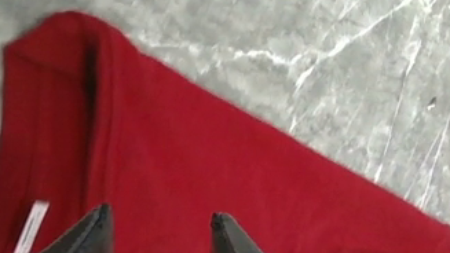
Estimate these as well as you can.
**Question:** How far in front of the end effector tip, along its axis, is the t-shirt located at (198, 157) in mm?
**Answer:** around 119 mm

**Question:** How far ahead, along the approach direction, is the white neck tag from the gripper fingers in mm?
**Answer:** around 57 mm

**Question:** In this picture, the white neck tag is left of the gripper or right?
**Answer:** left

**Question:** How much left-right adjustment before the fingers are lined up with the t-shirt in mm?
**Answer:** 14 mm right

